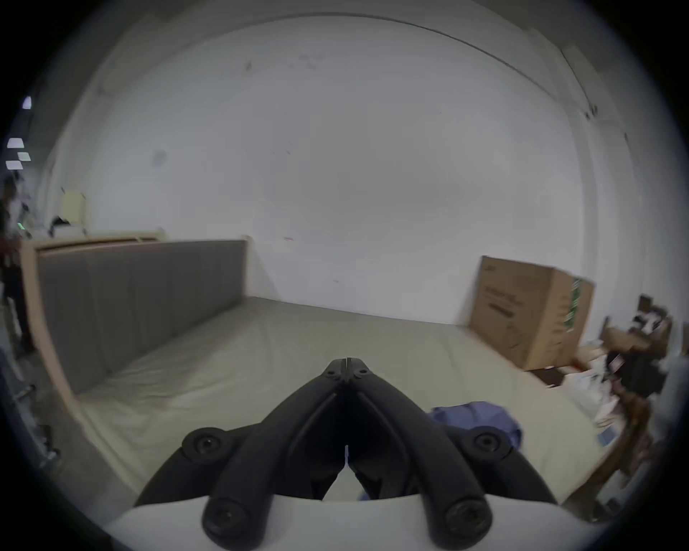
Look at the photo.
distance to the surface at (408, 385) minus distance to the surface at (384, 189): -547 mm
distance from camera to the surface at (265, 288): 1245 mm
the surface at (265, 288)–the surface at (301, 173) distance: 759 mm
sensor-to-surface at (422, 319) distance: 1235 mm
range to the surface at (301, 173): 1130 mm
